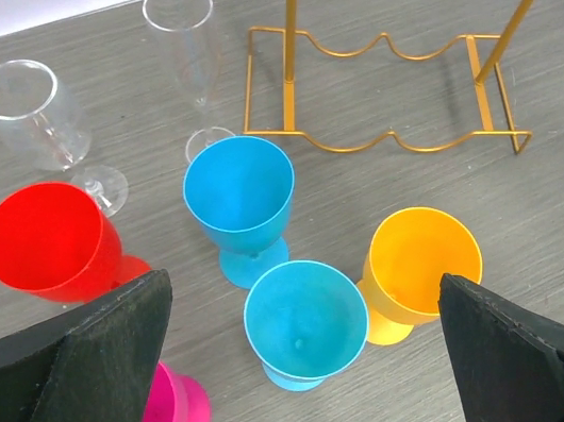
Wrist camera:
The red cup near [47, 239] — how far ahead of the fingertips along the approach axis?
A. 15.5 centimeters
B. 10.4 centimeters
A
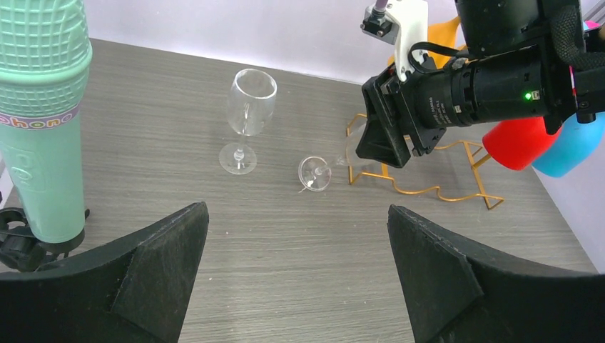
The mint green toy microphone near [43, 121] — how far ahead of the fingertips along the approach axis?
2.2 centimeters
